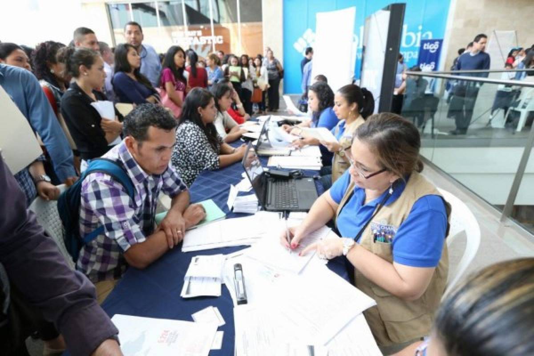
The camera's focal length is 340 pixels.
**Range to the document on table seen at (x=230, y=232)? Tell me briefly.**
Somewhere near 1120 millimetres.

**What's the depth to the surface at (x=319, y=289)? Tell me briefly.**
The camera is 877 millimetres from the surface at (x=319, y=289).

**depth of the green paper seen at (x=209, y=213)
Tell me briefly.**
I'd estimate 1252 millimetres.

